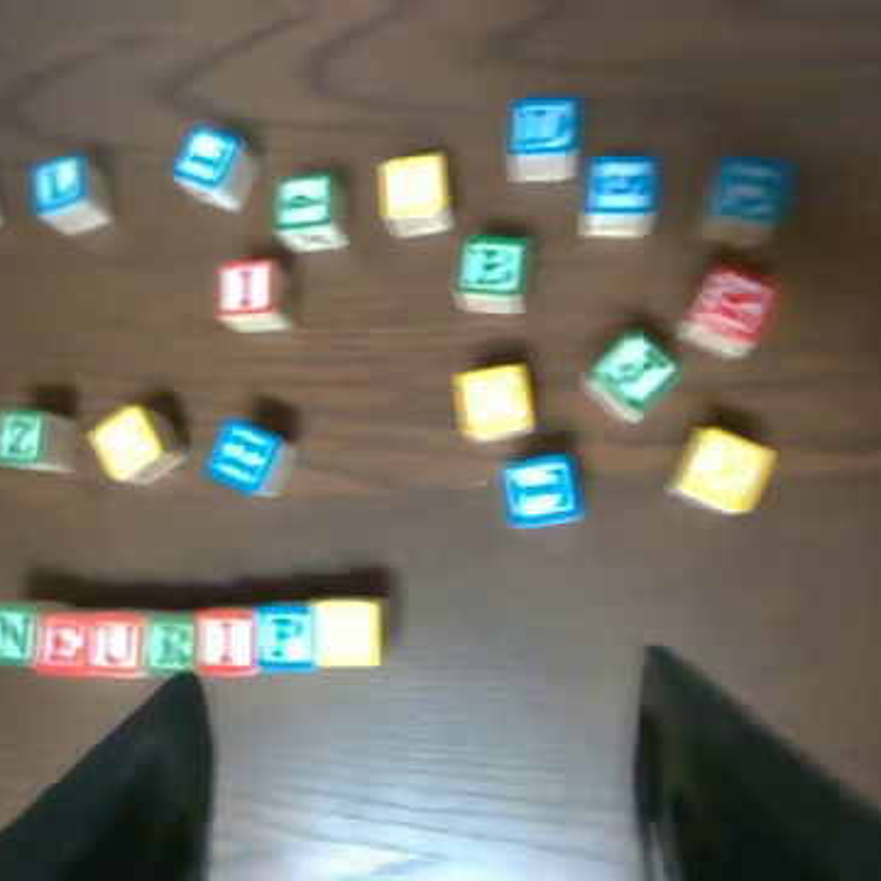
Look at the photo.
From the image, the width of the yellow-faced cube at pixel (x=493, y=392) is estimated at 3.5 cm.
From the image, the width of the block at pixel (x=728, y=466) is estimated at 3.6 cm.
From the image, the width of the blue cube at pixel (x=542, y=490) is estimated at 3.4 cm.
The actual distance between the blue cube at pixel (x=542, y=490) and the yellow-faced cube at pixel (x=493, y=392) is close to 5.2 cm.
